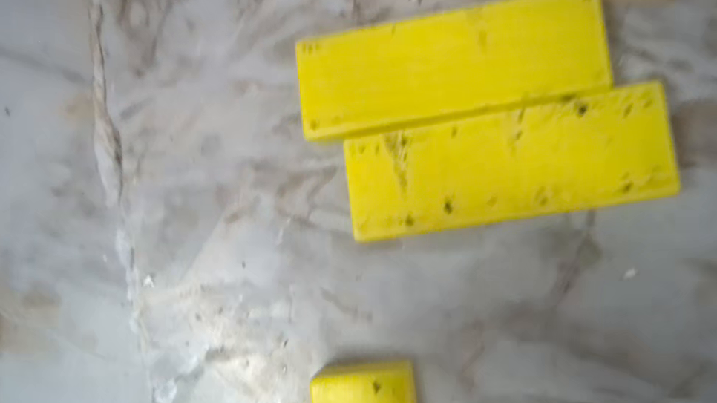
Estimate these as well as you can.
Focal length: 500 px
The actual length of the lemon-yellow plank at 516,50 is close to 3.5 in.
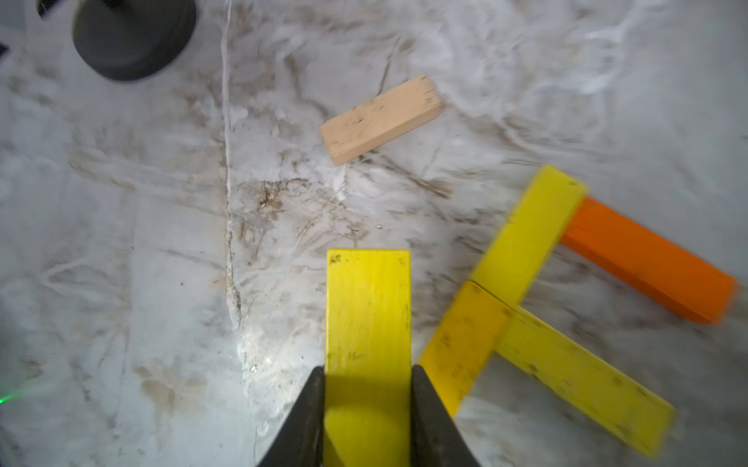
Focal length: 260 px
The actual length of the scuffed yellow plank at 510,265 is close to 3.5 in.
